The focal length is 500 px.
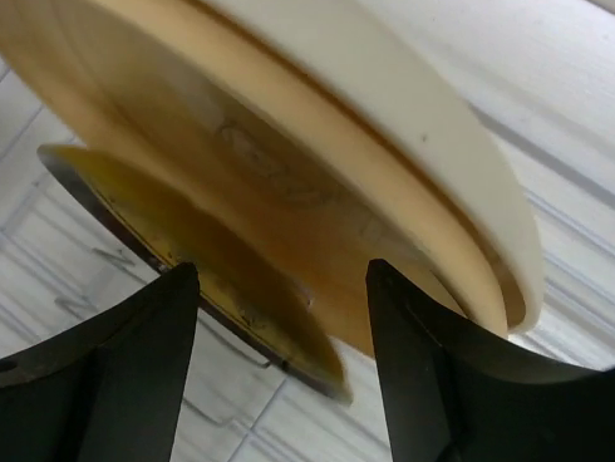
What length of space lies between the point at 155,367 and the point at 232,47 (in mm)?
67

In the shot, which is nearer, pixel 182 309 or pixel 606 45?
pixel 182 309

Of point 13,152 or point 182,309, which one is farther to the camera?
point 13,152

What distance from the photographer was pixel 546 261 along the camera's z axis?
27.3 centimetres

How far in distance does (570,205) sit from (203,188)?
0.203 m

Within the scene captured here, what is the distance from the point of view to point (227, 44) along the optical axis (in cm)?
8.6

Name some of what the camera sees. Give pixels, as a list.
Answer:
- cream plate (398, 92)
- smaller amber-brown plate (210, 261)
- pale yellow plate (210, 117)

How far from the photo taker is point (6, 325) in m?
0.277

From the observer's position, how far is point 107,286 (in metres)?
0.278

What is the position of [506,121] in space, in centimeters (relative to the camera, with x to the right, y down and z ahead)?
(11.3, -6.3, 28.0)

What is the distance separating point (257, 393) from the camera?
27.0cm

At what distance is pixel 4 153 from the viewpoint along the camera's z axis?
0.287 meters

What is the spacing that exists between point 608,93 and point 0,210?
357 millimetres

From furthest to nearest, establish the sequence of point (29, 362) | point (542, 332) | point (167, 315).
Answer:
1. point (542, 332)
2. point (167, 315)
3. point (29, 362)

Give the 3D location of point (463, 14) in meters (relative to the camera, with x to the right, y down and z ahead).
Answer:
(0.092, -0.128, 0.287)

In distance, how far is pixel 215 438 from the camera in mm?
269

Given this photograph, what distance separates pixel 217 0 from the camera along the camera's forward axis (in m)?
0.085
